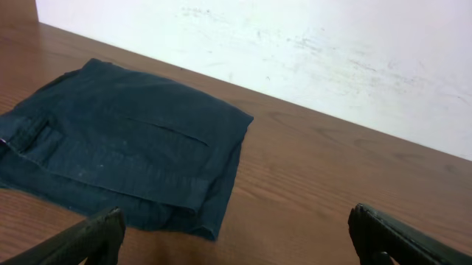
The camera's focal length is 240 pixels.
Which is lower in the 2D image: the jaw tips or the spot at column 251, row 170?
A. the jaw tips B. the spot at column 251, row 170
A.
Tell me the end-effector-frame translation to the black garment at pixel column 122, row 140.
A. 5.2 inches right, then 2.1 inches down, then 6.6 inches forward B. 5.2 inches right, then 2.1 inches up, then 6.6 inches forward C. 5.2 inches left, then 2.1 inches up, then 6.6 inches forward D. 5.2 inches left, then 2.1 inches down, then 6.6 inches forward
D.
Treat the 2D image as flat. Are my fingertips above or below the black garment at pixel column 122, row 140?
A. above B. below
B.
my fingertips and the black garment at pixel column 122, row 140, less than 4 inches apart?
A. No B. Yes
A.
